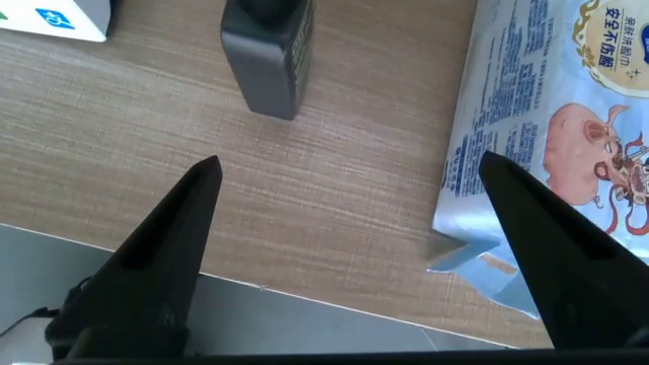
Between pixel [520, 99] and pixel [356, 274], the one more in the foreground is pixel [520, 99].
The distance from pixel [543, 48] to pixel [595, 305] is 14.4 centimetres.
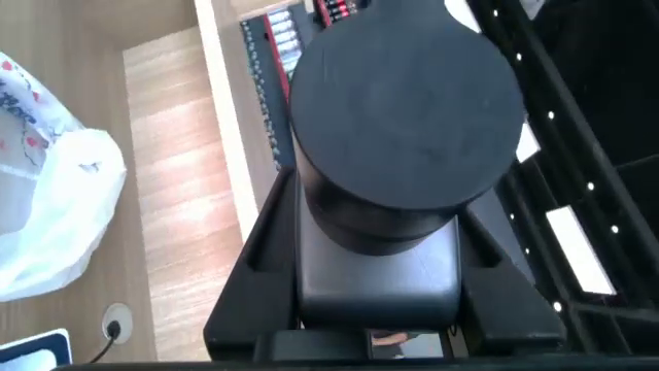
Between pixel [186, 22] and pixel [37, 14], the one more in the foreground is pixel [37, 14].
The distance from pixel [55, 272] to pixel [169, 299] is 24.9 centimetres.
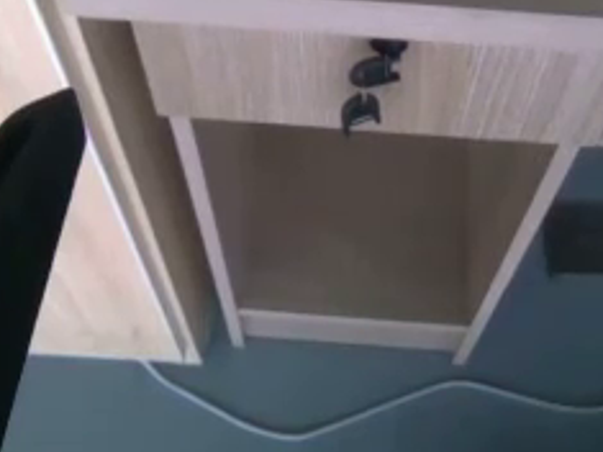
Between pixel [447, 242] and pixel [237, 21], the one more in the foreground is pixel [237, 21].
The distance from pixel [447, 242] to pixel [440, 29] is 57.8 centimetres.
